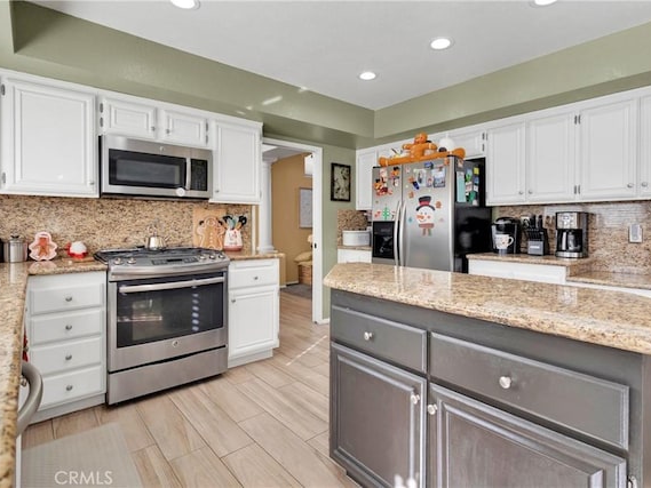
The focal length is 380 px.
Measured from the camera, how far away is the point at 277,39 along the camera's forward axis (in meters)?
2.70

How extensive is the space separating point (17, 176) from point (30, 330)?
1.00 metres

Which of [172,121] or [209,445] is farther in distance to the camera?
[172,121]

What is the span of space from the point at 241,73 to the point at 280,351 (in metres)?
2.51

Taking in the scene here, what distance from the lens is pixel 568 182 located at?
9.90 feet

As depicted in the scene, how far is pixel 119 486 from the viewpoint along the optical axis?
5.46 ft

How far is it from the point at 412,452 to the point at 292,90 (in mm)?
3145

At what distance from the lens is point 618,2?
221cm

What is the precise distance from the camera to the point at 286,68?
3.17 meters

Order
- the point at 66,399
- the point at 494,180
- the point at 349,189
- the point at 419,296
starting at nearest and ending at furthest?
1. the point at 419,296
2. the point at 66,399
3. the point at 494,180
4. the point at 349,189

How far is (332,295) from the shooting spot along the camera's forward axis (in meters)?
1.77

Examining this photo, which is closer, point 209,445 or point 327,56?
point 209,445

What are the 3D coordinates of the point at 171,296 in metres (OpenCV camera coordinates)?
(-1.10, 0.38, 2.73)

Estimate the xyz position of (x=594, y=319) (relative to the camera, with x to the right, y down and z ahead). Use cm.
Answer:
(70, 20, 96)

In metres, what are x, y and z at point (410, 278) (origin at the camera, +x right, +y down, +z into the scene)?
(0.39, 0.16, 1.72)

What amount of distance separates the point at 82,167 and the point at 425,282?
98.8 inches

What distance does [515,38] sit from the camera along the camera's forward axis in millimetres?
2627

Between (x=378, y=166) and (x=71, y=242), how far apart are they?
3021 mm

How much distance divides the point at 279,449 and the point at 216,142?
2456 mm

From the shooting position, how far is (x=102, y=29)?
8.36 ft

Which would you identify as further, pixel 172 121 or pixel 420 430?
pixel 172 121

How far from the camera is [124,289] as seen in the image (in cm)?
254

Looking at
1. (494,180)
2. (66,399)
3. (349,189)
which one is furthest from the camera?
(349,189)
